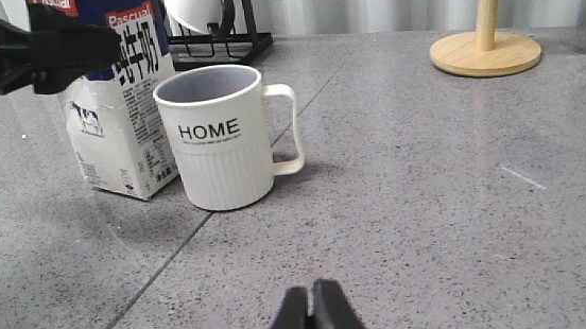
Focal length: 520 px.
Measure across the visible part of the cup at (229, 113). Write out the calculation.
Real size ≈ 11.5 cm
Edges: (214, 66), (258, 199)
Apparent size = √((258 − 214)² + (199 − 66)²) = 140 px
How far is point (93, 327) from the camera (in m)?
0.33
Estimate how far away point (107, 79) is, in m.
0.39
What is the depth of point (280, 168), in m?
0.45
